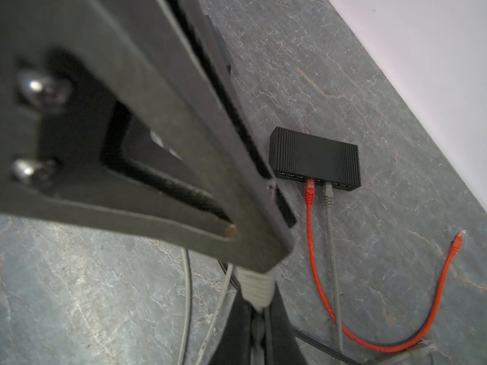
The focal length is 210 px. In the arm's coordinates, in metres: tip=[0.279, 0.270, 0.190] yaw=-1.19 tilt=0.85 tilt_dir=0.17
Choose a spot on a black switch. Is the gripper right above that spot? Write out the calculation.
Black switch: pixel (315, 162)
Where the gripper would land: (253, 291)
Gap right in the picture ≈ 0.130 m
Gap up in the picture ≈ 0.136 m
Picture right, in the arm's axes = (cos(yaw), sin(yaw)) = (cos(-1.19), sin(-1.19)) = (0.372, -0.928)
Picture up, in the arm's axes = (-sin(yaw), cos(yaw)) = (0.928, 0.372)
Move = gap right * picture right + gap up * picture up = 0.130 * (0.372, -0.928) + 0.136 * (0.928, 0.372) = (0.175, -0.070) m
Goal = tip + move = (0.279, 0.270) + (0.175, -0.070) = (0.454, 0.200) m
Length of the move = sqrt(0.175^2 + (-0.070)^2) = 0.188 m
Lined up (within 0.02 m)? 0.188 >= 0.02, so no
